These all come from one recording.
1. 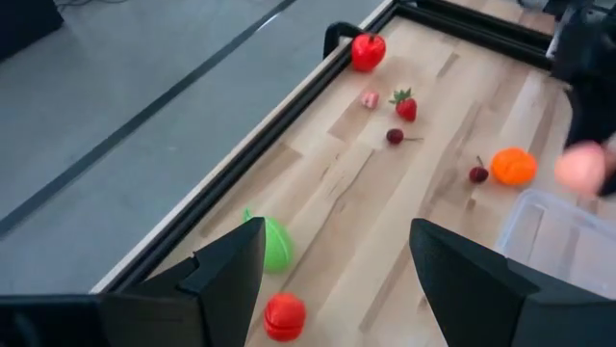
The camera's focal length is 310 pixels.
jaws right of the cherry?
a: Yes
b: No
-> b
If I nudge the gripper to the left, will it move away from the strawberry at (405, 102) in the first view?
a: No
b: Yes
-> b
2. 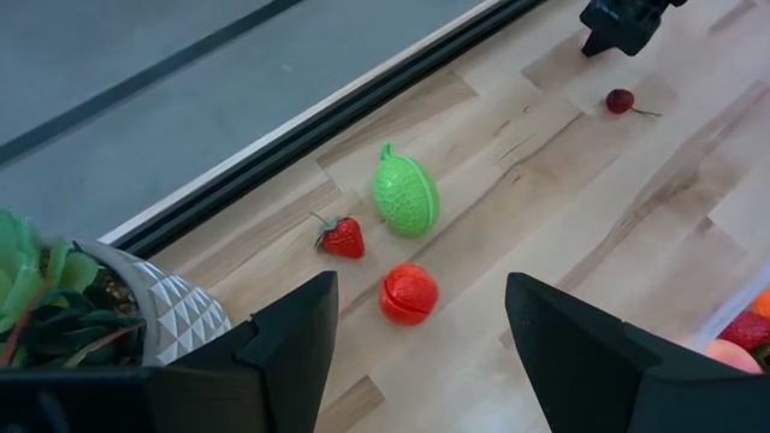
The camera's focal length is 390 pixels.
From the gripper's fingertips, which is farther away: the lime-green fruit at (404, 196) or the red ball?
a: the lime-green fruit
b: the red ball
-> a
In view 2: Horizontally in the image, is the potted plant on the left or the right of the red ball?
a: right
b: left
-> b
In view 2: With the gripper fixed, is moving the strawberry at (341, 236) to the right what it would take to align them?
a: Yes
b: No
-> a
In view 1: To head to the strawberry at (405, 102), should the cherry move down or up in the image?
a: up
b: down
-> a
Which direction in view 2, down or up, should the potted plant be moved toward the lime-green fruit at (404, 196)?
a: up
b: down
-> a
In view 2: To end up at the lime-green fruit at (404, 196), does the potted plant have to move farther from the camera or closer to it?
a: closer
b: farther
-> b
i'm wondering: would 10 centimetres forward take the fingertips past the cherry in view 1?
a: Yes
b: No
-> b
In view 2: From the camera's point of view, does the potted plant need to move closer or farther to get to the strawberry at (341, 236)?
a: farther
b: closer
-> a
